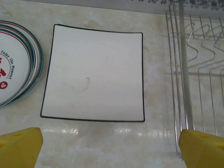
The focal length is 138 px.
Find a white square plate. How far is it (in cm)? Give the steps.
Location: (93, 73)
Endpoints: (48, 70), (143, 80)
Size in pixels = sqrt((143 - 48)^2 + (80 - 70)^2) = 96 px
Physical size ≈ 21.9 cm
Depth = focal length * physical size / size in pixels = 138 * 21.9 / 96 = 31.5 cm
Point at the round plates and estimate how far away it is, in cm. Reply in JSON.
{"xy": [14, 75], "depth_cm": 28.7}
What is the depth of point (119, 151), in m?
0.309
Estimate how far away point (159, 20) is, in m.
0.392
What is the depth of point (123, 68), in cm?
33.5
